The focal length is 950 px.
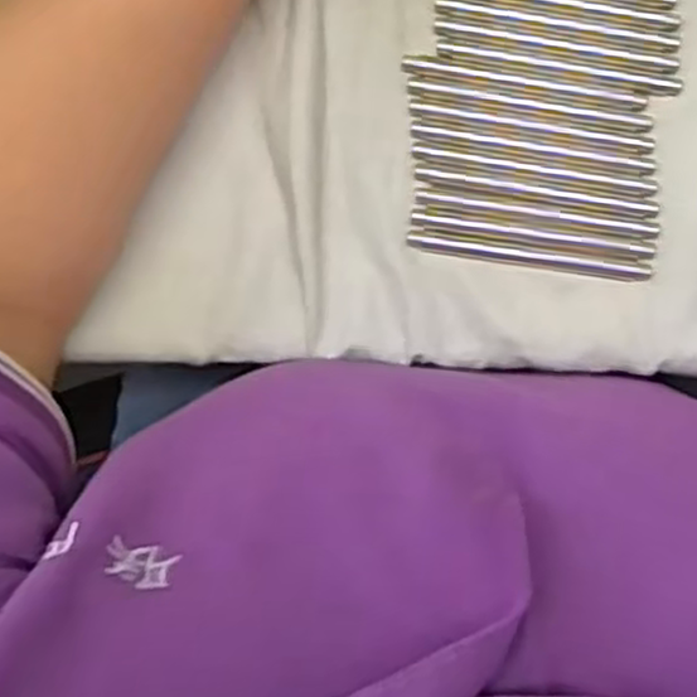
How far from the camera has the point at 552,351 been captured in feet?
1.18

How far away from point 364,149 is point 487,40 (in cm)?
6.2

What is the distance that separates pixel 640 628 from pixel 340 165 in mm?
196

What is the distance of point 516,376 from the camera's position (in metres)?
0.36

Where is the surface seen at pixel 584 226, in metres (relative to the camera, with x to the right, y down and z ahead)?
(0.090, -0.047, 0.351)

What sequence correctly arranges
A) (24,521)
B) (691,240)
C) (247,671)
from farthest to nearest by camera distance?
(691,240), (24,521), (247,671)

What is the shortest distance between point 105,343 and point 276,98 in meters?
0.11

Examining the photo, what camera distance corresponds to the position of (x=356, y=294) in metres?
0.37

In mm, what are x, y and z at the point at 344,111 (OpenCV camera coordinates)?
(-1, -90, 359)

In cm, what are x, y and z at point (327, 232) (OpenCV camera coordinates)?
(-0.7, -4.4, 36.3)

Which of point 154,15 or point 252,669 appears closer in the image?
point 252,669

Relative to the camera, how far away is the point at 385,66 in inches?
13.97

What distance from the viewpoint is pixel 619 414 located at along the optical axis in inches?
13.10

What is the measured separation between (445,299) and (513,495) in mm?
95

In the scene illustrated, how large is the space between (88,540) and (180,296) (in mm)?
129

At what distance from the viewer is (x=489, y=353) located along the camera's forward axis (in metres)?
0.37

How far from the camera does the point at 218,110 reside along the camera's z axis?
36.6 centimetres

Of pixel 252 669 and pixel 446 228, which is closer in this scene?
pixel 252 669

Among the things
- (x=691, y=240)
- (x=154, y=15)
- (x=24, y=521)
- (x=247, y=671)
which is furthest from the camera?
(x=691, y=240)

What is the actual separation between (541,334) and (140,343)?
0.501 feet

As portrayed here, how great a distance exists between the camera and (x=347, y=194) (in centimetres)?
36.1

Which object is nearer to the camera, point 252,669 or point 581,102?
point 252,669

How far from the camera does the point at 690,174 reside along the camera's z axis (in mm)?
341
